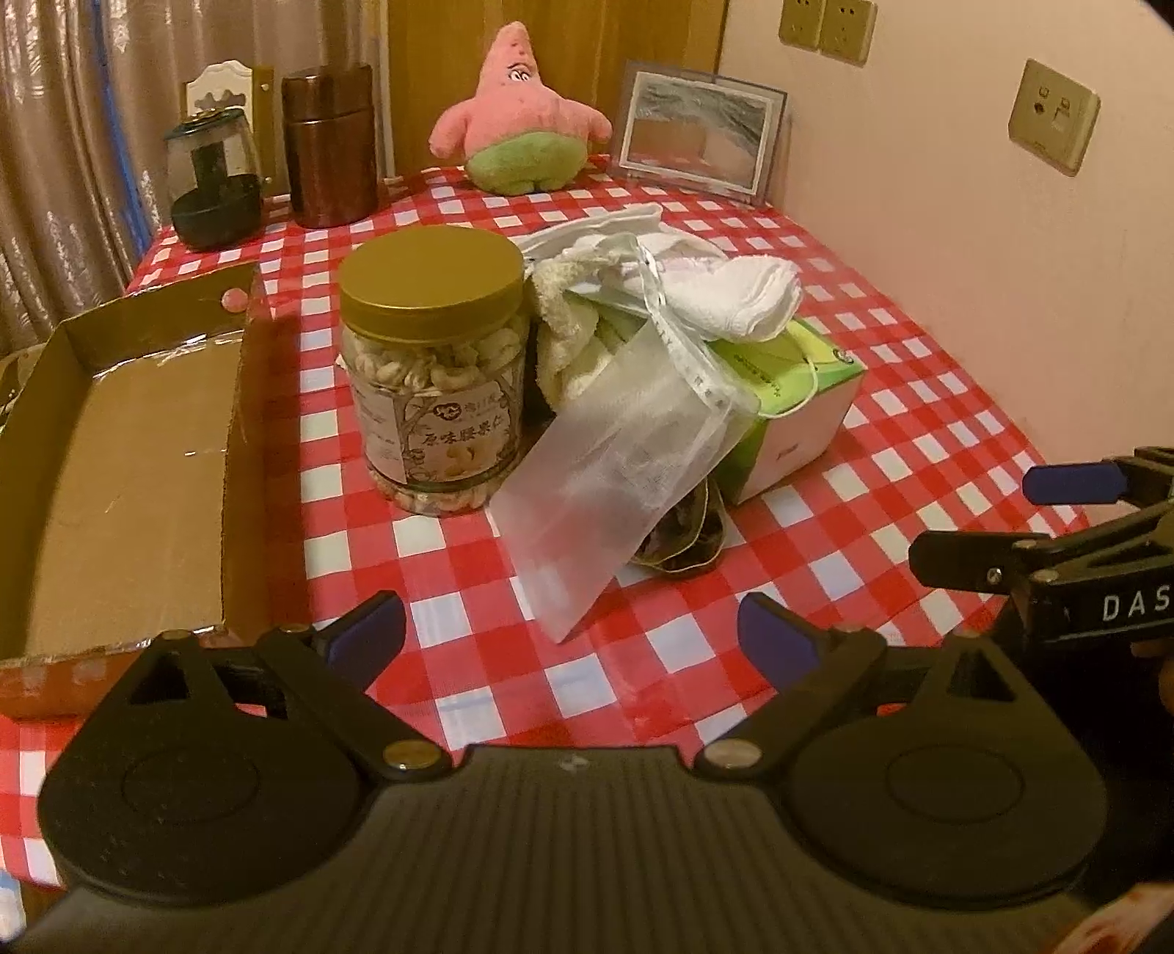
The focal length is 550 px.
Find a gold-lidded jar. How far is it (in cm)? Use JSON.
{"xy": [434, 323], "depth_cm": 22.8}
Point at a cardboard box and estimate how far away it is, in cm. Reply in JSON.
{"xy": [132, 481], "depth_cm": 29.8}
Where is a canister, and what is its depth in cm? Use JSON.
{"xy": [328, 104], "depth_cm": 46.9}
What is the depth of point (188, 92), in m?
0.84
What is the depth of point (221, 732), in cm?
5.4
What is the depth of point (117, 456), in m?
0.31
